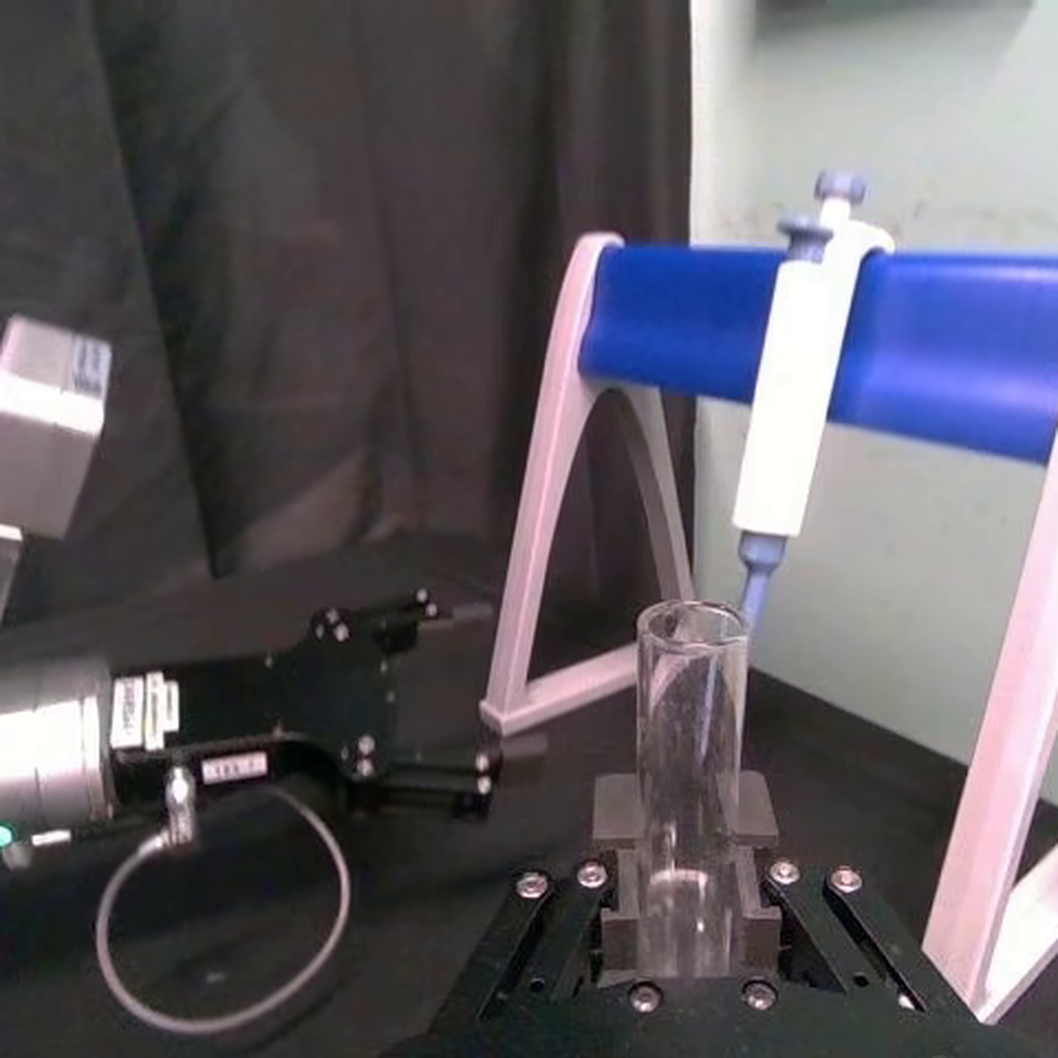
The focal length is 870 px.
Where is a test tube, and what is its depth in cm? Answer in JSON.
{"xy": [706, 651], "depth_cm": 13.7}
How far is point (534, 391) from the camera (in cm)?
83.1
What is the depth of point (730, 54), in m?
0.800
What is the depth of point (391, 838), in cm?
42.0
